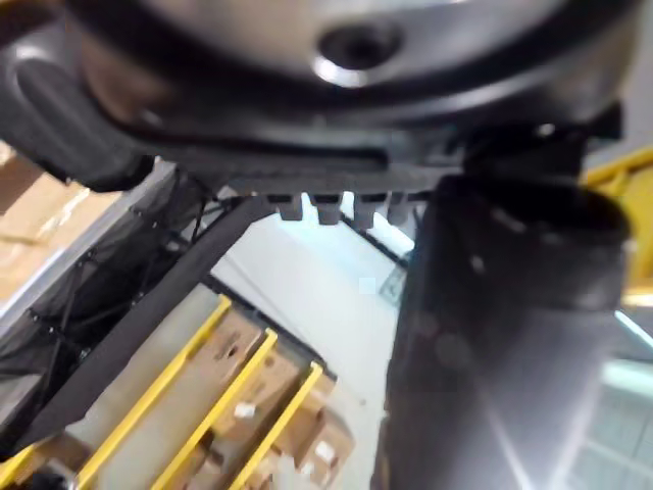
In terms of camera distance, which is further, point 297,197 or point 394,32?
point 297,197

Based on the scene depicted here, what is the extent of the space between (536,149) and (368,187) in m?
0.037

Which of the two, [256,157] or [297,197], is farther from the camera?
[297,197]

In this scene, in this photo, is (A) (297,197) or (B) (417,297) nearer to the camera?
(B) (417,297)

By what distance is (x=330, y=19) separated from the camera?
0.130ft

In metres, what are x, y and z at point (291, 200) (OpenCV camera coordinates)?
(-0.016, -0.020, 0.097)

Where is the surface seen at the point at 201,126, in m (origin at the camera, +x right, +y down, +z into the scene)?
(-0.023, -0.022, 0.050)

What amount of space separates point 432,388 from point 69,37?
0.072 m

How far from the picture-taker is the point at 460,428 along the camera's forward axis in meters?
0.048

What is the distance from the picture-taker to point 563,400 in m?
0.042

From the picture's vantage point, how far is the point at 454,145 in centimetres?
5.1

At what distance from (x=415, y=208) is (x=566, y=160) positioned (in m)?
0.048

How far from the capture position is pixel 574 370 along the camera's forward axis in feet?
0.136

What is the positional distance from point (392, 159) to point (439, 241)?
1.7 cm

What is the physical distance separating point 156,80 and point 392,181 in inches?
1.87

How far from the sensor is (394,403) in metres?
0.061

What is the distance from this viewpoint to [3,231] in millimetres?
401

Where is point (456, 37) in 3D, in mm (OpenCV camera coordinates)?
(16, -30, 41)

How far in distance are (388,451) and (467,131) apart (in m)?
0.061

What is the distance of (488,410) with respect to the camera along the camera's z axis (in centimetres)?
4.5

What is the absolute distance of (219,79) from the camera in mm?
46
